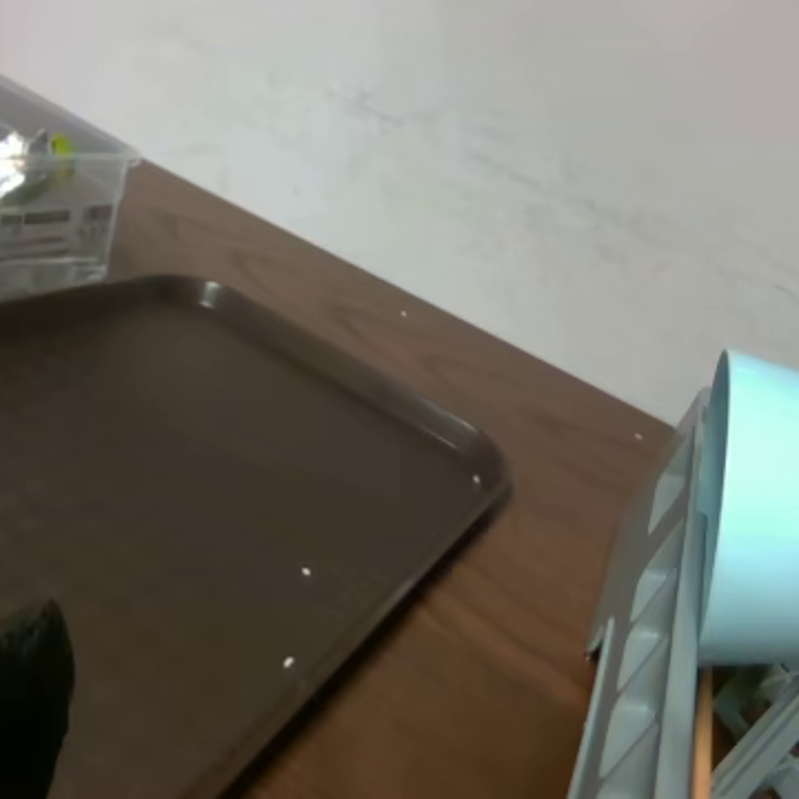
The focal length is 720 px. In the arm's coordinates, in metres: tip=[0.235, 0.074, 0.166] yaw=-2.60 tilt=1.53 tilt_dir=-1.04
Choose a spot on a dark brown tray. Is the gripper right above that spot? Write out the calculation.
Dark brown tray: pixel (154, 456)
Spot straight below the gripper: below the picture
Gap right in the picture ~ -0.113 m
Gap up in the picture ~ 0.250 m
Picture right, in the arm's axes = (cos(yaw), sin(yaw)) = (cos(-2.60), sin(-2.60)) = (-0.857, -0.516)
Picture up, in the arm's axes = (-sin(yaw), cos(yaw)) = (0.516, -0.857)
Move = gap right * picture right + gap up * picture up = -0.113 * (-0.857, -0.516) + 0.250 * (0.516, -0.857) = (0.226, -0.156) m
Goal = tip + move = (0.235, 0.074) + (0.226, -0.156) = (0.461, -0.082) m
Length of the move = sqrt(0.226**2 + (-0.156)**2) = 0.275 m
Lined up (within 0.02 m)? 0.275 >= 0.02, so no
